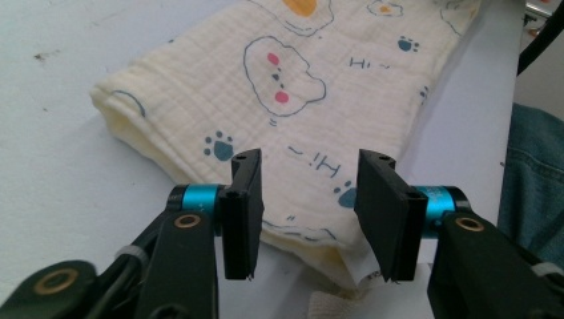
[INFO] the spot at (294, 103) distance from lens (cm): 17.1
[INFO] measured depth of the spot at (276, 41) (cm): 18.3
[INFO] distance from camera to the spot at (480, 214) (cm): 14.7
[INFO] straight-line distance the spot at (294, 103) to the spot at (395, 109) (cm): 6.4
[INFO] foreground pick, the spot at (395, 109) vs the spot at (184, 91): spot at (184, 91)
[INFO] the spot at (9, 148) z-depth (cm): 13.2
